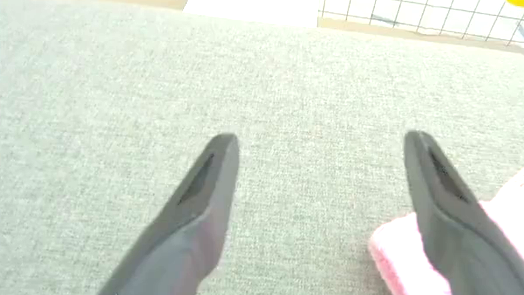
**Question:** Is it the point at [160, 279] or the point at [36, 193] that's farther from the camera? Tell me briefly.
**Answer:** It would be the point at [36, 193].

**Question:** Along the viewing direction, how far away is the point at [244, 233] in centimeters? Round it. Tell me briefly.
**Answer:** I'd estimate 20 centimetres.

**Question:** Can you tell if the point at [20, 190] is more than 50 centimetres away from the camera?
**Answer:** no

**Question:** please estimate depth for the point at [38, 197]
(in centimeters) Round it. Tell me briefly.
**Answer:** Roughly 21 centimetres.

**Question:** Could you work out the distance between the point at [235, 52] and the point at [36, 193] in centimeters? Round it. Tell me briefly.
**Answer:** I'd say 15 centimetres.

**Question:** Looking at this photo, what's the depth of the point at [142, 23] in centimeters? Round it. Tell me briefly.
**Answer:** Roughly 32 centimetres.

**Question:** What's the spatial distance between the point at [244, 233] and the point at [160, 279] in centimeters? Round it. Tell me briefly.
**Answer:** Just about 13 centimetres.

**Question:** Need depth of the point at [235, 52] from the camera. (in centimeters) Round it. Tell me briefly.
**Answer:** 30 centimetres.

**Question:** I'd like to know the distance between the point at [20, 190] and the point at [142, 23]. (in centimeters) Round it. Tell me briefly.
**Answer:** Roughly 16 centimetres in a straight line.

